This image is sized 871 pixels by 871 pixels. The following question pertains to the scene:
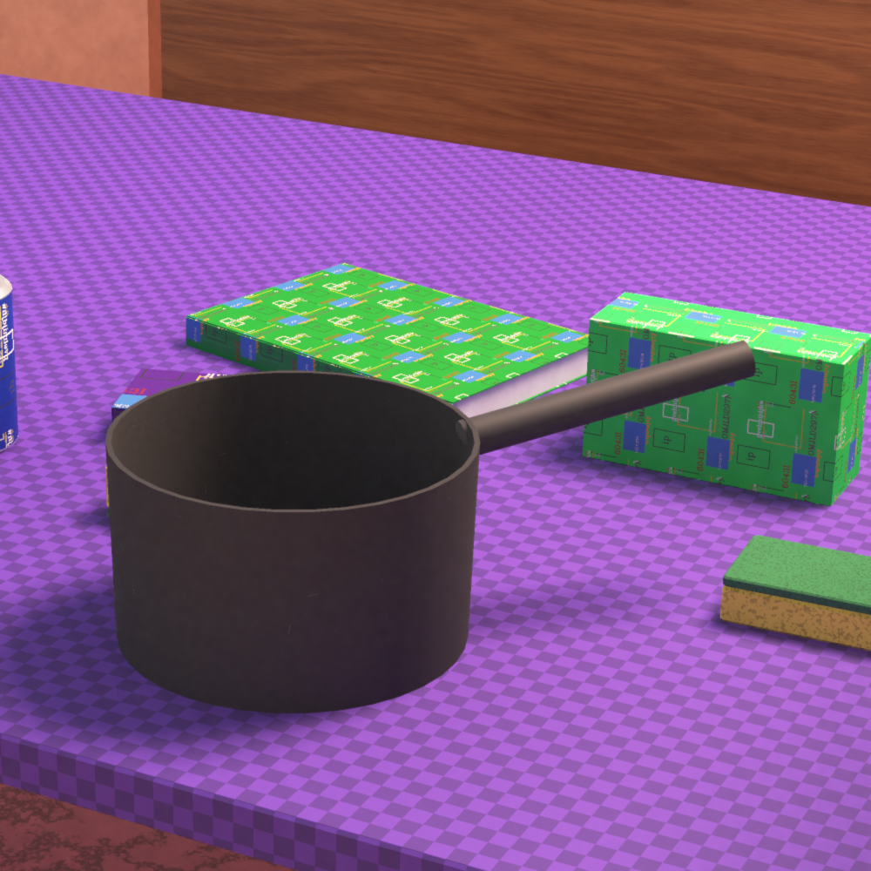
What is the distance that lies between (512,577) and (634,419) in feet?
0.630

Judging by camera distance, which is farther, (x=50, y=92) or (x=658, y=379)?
(x=50, y=92)

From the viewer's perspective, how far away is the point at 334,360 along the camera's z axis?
65.77 inches

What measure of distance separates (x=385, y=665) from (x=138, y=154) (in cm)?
106.8

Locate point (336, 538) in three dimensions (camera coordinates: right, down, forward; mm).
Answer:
(-50, 52, 1214)

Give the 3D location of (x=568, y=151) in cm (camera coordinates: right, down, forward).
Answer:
(23.1, -49.4, 420.7)

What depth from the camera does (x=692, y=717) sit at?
1257mm

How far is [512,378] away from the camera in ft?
5.406

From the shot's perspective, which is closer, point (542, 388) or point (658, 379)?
point (658, 379)

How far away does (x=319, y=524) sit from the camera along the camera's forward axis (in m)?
1.209

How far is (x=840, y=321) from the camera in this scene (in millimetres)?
1840

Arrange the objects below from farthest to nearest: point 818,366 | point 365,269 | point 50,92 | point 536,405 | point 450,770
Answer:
point 50,92, point 365,269, point 818,366, point 536,405, point 450,770

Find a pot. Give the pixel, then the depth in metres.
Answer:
(320, 570), 1.219 metres

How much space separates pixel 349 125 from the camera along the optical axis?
4.385 metres

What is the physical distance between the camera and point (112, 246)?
1.967 metres

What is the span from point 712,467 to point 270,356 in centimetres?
34.2

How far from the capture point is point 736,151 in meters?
4.069

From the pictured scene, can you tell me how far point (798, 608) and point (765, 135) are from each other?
2.786 meters
